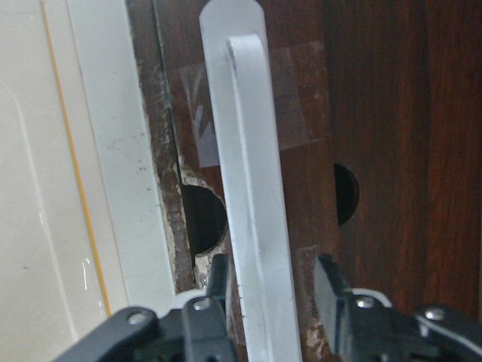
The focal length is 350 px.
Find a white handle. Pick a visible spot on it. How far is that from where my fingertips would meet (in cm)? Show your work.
Where the fingertips would meet: pixel (272, 265), depth ≈ 15.9 cm
White handle: pixel (235, 43), depth ≈ 15.0 cm
Forward = object depth − fingertip depth = 15.0 − 15.9 = -0.9 cm
Right of the fingertips ≈ -1.6 cm
Down from the fingertips ≈ -9.7 cm
Straight-line distance = √(forward² + right² + down²) = √((-0.9)² + (-1.6)² + (-9.7)²) = 9.9 cm
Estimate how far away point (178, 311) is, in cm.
10.8
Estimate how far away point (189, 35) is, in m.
0.17
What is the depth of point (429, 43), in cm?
19.1
